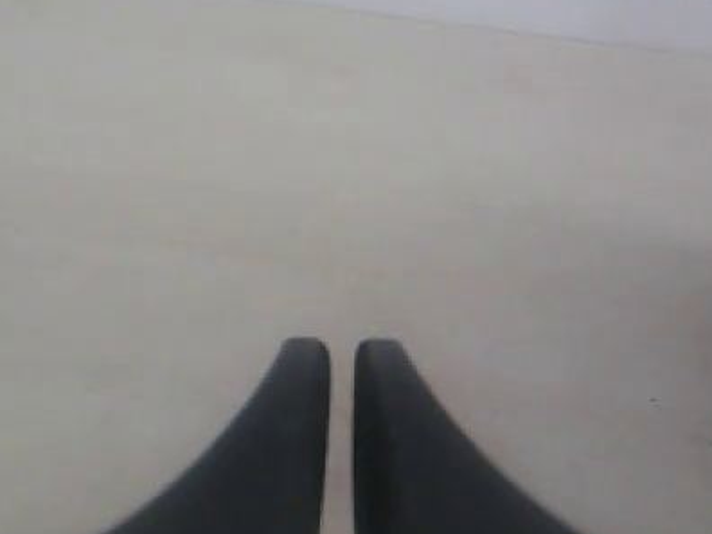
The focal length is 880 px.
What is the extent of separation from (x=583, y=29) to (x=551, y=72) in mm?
66

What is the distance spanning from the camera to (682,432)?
1.119ft

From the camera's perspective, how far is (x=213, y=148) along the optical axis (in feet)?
1.517

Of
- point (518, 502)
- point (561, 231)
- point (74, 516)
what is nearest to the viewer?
point (518, 502)

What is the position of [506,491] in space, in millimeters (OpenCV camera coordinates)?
(13, 20, 79)

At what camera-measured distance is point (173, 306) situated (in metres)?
0.366

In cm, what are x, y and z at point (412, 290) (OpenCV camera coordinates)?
(2.5, 1.0, 38.9)

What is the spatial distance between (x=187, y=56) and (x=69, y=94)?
0.083 m

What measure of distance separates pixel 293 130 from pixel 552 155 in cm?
14.6

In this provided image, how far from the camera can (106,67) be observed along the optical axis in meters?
0.521

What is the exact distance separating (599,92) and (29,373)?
0.392 meters

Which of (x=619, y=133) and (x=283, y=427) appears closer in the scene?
(x=283, y=427)

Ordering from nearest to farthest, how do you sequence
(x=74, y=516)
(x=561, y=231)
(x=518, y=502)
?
(x=518, y=502) → (x=74, y=516) → (x=561, y=231)

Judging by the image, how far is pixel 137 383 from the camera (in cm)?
33.2

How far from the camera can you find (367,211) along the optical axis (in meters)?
0.433

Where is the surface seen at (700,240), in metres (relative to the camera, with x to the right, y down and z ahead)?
(0.171, -0.014, 0.443)

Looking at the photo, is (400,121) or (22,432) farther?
(400,121)

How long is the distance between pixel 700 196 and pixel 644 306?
111mm

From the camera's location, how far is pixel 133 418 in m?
0.320

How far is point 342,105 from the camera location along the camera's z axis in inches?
20.30

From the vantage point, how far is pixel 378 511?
85 mm

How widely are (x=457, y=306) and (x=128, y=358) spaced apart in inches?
5.44

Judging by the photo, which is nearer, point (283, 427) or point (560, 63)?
point (283, 427)
